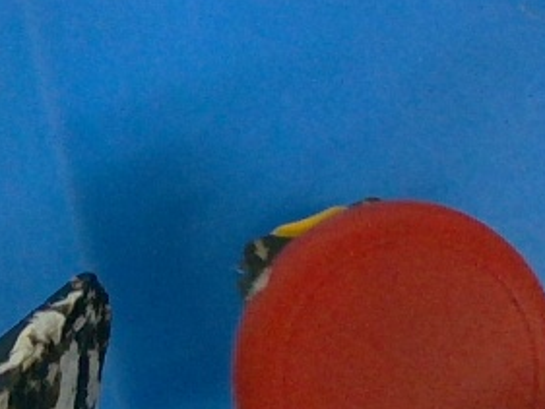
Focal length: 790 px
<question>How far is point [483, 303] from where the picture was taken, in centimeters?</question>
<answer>Approx. 9 cm.</answer>
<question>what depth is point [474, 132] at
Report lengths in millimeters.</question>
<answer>Approx. 164 mm.</answer>
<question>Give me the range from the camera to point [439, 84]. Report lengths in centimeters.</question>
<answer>Approx. 17 cm.</answer>
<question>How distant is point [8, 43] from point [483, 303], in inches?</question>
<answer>Approx. 4 in.</answer>
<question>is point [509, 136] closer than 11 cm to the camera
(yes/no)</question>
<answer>No.</answer>
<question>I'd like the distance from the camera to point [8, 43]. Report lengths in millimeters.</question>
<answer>Approx. 159 mm.</answer>
